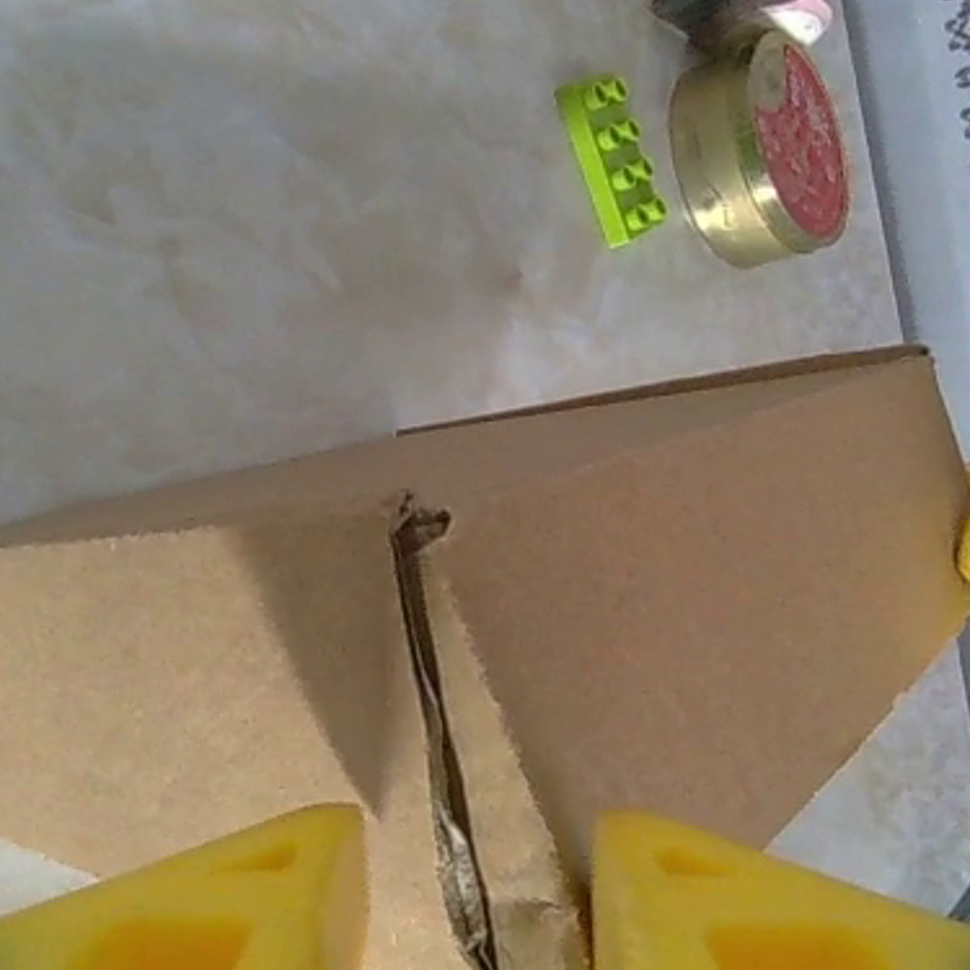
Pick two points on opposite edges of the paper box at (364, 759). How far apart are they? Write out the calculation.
Physical span ≈ 16.8 cm
Edge pixels: (11, 840), (957, 625)
Span in pixels = √((957 − 11)² + (840 − 625)²) = 970 px
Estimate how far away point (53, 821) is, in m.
0.16
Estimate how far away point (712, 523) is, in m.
0.13
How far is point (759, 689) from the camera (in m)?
0.13
